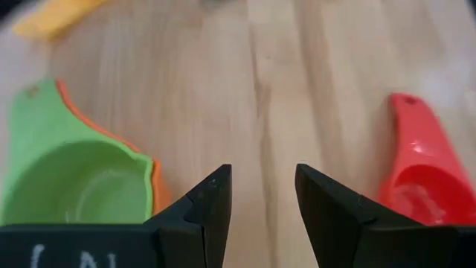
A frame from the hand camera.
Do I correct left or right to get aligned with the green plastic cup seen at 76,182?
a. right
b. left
b. left
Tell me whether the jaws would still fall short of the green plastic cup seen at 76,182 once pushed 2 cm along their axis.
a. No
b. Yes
b. Yes
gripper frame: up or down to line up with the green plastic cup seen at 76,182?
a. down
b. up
a. down
